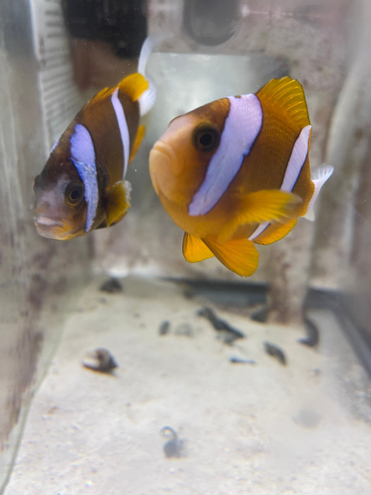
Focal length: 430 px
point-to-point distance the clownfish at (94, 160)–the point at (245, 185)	2 in
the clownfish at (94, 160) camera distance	5 in
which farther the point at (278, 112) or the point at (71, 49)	the point at (71, 49)
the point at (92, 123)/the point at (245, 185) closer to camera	the point at (245, 185)
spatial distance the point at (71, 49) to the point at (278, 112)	5 in
